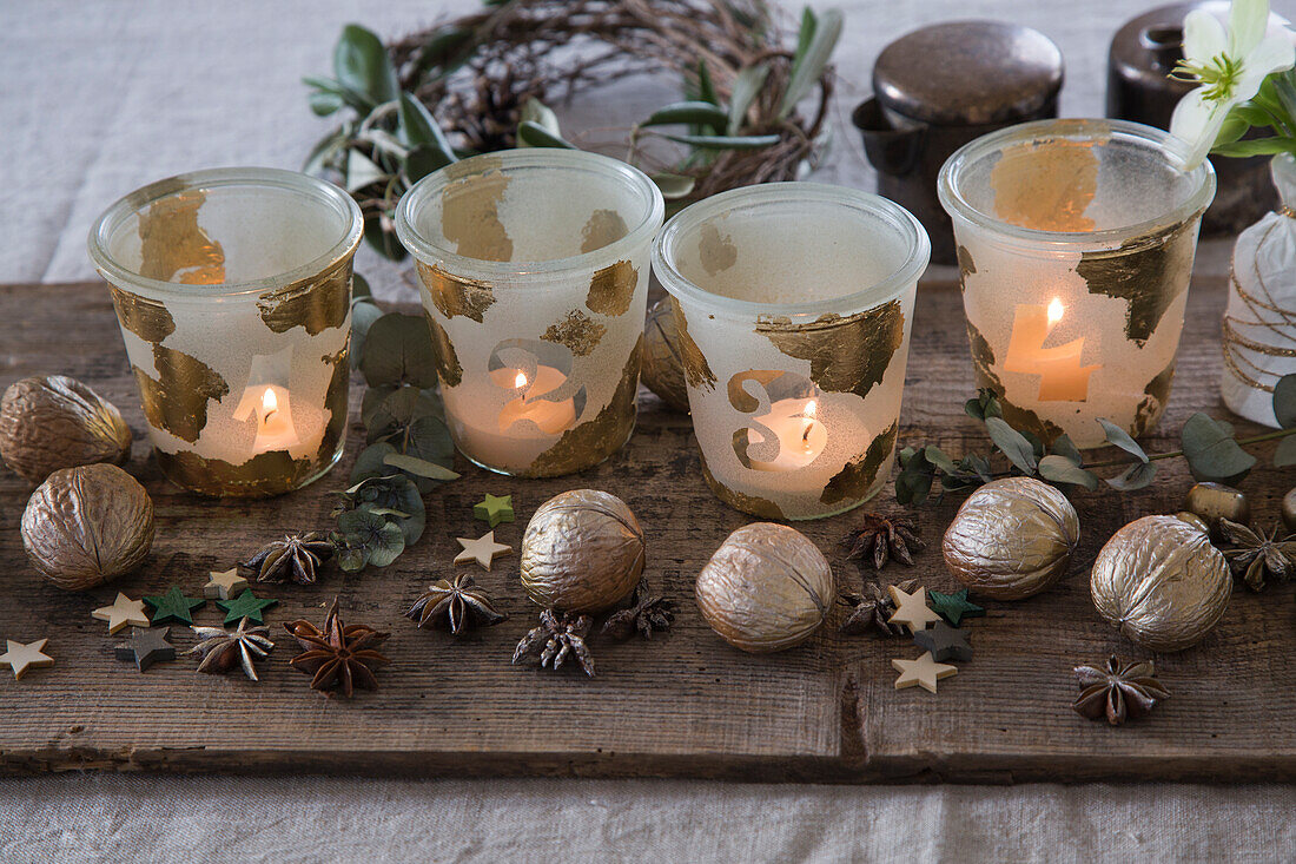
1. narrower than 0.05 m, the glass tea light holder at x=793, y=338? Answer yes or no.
no
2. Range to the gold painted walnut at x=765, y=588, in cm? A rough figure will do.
54
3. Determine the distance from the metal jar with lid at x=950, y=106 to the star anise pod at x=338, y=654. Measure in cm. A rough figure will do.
32
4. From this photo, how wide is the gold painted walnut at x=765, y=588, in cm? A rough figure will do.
4
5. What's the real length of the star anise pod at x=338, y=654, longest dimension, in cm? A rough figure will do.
3
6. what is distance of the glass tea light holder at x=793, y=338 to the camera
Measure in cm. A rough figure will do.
55
